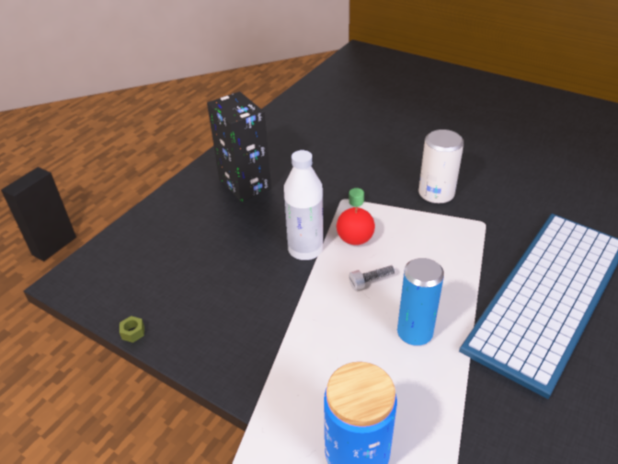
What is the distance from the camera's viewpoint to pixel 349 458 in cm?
66.3

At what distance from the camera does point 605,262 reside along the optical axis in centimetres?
93.9

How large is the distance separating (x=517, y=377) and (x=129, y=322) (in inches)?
22.01

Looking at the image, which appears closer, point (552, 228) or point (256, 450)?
point (256, 450)

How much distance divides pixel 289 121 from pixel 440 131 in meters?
0.393

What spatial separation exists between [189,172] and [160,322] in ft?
1.256

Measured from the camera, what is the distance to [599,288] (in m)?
0.903

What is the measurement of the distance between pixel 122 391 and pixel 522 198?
3.793ft

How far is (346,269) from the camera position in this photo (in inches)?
38.07

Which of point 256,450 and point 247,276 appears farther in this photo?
point 247,276

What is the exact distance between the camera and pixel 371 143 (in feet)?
4.067

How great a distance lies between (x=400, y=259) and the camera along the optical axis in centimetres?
98.1

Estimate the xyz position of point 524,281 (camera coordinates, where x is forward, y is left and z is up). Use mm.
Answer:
(915, -336, -77)

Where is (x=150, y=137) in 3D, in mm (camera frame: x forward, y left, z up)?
(2551, 687, 408)

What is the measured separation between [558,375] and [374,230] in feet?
1.256

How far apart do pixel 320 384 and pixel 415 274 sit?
19.9 centimetres

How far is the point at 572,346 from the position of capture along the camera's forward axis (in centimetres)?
82.4

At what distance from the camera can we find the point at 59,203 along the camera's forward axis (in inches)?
77.16

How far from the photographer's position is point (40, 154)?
2.478m

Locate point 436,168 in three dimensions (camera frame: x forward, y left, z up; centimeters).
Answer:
(103.3, -22.4, 11.1)
